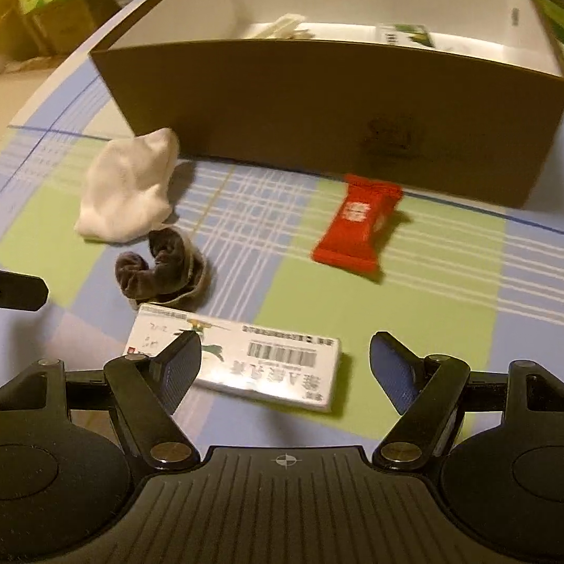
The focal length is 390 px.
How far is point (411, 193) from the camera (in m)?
0.28
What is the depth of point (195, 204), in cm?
31.2
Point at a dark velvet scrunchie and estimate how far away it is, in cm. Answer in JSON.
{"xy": [163, 273], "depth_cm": 24.1}
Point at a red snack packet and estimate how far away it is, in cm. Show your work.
Position in the image: (358, 223)
Endpoints: (342, 269), (370, 180)
Span in the image = sqrt((370 - 342)^2 + (269 - 180)^2) = 93 px
Physical span ≈ 6.4 cm
Distance from the camera = focal length * physical span / span in the image = 390 * 6.4 / 93 = 26.8 cm
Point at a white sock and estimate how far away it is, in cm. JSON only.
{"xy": [129, 191], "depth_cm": 29.3}
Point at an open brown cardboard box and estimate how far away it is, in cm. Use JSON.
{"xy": [339, 107], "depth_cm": 23.8}
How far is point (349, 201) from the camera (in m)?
0.26
